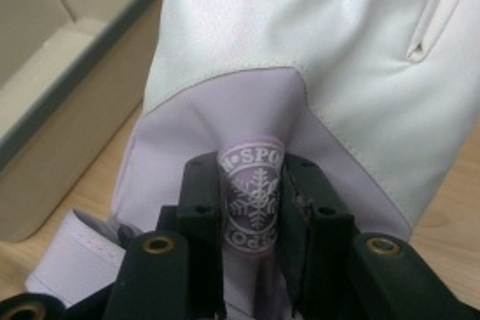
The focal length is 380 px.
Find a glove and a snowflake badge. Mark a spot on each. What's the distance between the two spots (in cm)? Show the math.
Glove: at (330, 60), depth ≈ 9.4 cm
Snowflake badge: at (250, 161), depth ≈ 8.8 cm
Difference in the image plane ≈ 3.3 cm
Depth difference = 9.4 - 8.8 = 0.6 cm
Total distance = √(difference in the image plane² + depth difference²) = √(3.3² + 0.6²) = 3.4 cm
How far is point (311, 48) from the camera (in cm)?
9.5
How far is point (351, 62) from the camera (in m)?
0.10
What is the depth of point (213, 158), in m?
0.10
